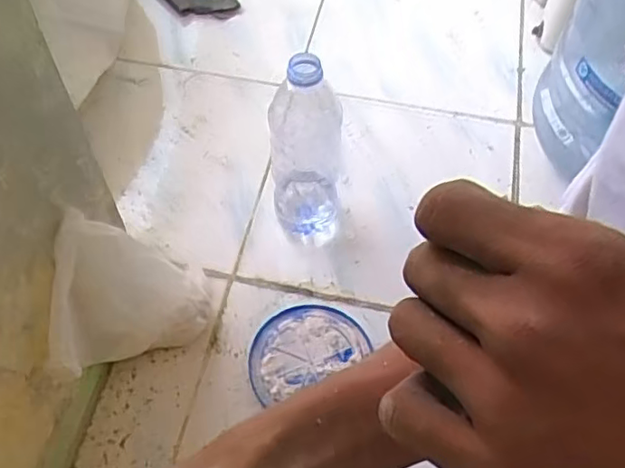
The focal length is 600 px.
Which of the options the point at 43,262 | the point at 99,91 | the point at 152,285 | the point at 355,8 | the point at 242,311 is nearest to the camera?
the point at 43,262

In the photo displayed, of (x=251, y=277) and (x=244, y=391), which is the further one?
(x=251, y=277)

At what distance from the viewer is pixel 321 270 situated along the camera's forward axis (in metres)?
0.66

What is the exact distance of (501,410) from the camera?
161 mm

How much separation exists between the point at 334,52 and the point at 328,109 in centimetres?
34.5

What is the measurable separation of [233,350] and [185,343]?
4.8 cm

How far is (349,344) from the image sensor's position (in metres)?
0.61

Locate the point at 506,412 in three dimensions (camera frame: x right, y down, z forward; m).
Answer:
(0.051, 0.047, 0.160)

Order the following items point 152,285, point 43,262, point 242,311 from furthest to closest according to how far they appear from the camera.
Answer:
point 242,311 > point 152,285 > point 43,262

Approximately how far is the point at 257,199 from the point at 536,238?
561mm

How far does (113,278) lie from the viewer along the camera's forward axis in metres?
0.51

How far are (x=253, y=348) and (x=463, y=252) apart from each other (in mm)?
458

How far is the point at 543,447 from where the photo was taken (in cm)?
15.8

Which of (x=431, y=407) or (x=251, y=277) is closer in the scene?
(x=431, y=407)

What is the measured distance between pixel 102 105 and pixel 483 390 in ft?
2.30

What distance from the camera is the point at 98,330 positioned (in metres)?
0.52

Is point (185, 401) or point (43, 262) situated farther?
point (185, 401)

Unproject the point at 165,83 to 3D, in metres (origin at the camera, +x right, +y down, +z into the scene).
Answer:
(-0.193, -0.198, 0.786)

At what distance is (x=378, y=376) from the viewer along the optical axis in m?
0.31

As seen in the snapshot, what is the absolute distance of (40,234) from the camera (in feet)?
1.42

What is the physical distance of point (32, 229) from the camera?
0.42 meters

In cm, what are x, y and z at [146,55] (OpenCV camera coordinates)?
(-22.2, -23.8, 79.4)

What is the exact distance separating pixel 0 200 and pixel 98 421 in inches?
10.75
